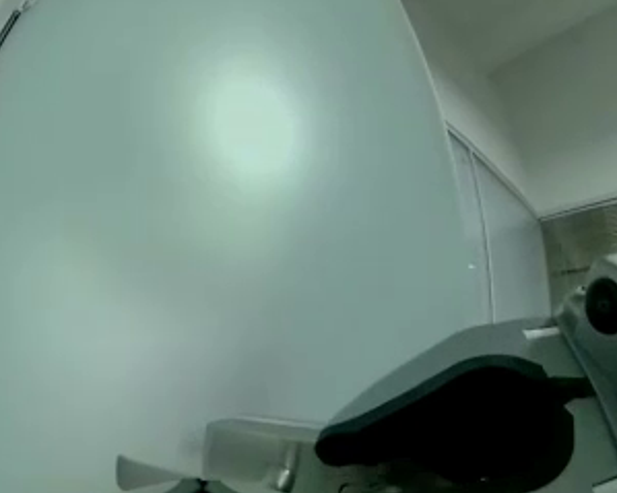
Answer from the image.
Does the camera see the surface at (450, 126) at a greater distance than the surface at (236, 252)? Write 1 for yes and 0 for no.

1

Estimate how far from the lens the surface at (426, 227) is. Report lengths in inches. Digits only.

52.1

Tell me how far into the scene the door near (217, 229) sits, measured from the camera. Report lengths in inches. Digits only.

29.4

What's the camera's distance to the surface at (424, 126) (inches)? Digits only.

62.3

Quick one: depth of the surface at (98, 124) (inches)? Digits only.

25.1

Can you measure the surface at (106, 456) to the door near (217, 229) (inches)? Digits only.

22.9

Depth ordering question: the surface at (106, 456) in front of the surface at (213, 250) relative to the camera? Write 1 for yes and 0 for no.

1

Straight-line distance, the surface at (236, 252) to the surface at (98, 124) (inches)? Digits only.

18.1

